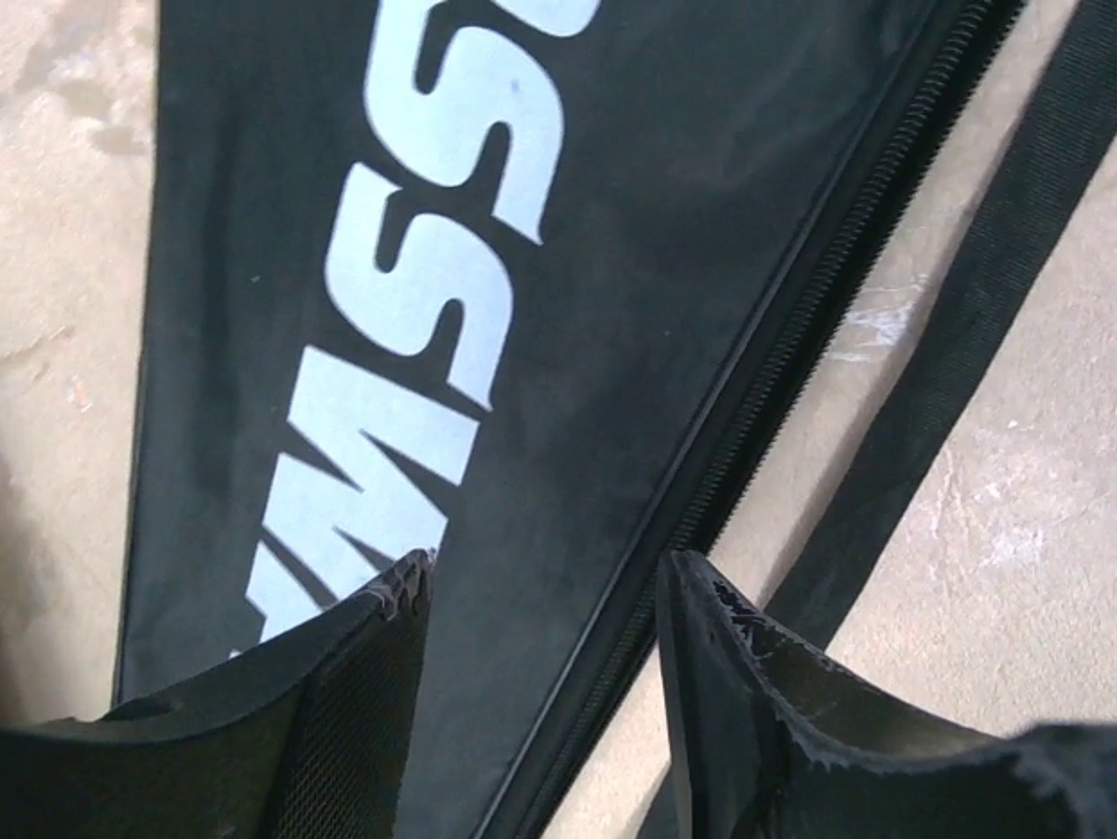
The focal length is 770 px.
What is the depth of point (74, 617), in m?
0.226
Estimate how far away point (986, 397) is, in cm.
17.5
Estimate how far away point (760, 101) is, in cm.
16.5
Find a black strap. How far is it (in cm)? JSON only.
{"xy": [1114, 36], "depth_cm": 15.2}
